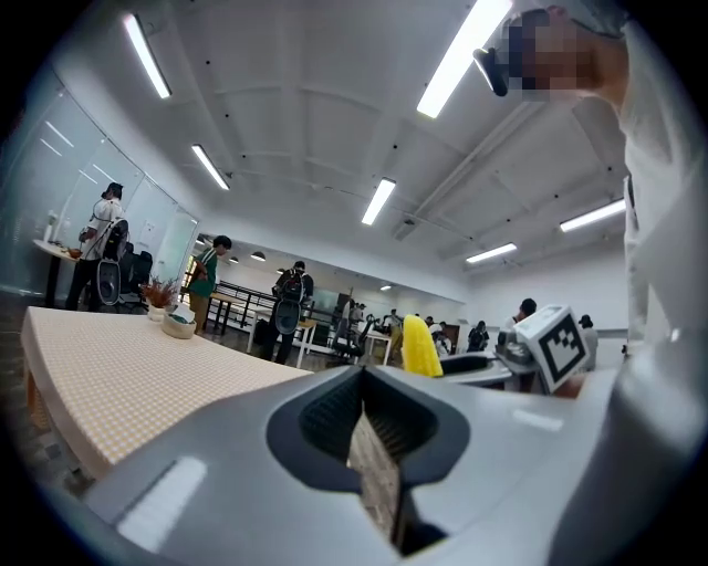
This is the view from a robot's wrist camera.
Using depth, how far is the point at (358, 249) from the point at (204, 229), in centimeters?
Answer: Approximately 433.2 centimeters.
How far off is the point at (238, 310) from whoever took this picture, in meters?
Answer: Close to 3.684 meters.
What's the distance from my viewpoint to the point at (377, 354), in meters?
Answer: The depth is 4.386 meters.
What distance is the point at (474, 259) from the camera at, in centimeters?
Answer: Its depth is about 331.4 centimeters.
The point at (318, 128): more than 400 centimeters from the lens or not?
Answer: No
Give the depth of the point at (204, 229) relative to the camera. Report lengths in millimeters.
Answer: 3495 millimeters or so.
